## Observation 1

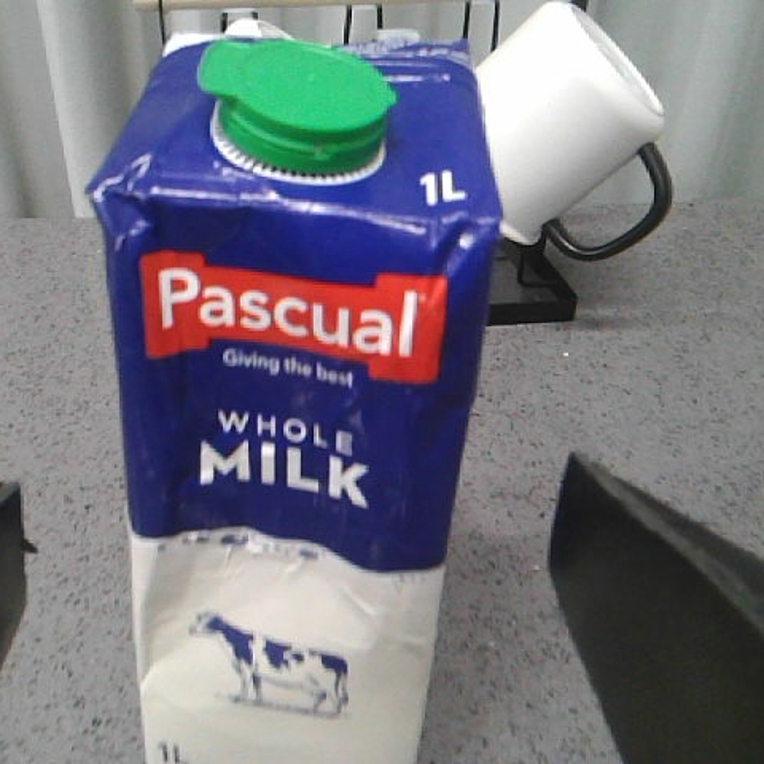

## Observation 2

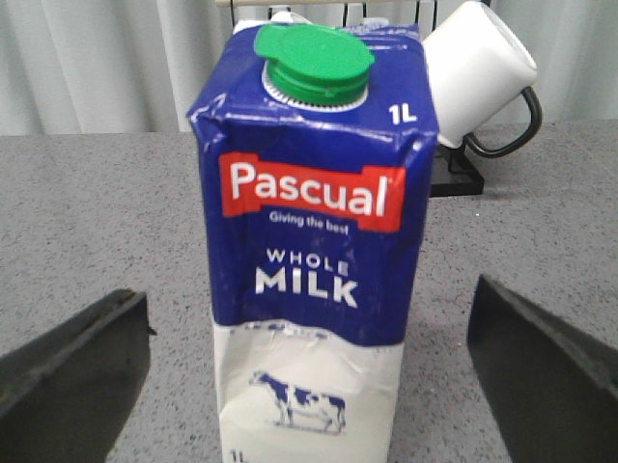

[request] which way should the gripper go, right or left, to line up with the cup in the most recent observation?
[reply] right
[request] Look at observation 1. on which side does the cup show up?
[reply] right
